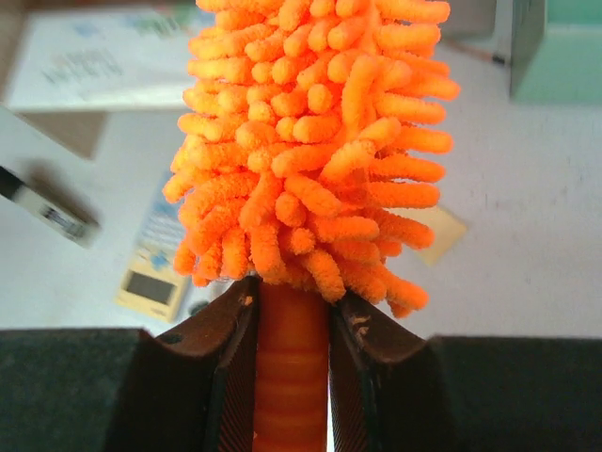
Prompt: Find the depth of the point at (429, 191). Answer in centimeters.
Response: About 11 centimeters.

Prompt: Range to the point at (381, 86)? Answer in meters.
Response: It's 0.10 meters away.

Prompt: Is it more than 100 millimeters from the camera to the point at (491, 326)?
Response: Yes

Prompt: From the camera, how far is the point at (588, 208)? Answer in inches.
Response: I'd say 14 inches.

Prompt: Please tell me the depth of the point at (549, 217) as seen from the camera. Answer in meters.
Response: I'd say 0.36 meters.

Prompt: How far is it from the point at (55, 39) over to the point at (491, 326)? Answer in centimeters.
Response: Looks like 51 centimeters.

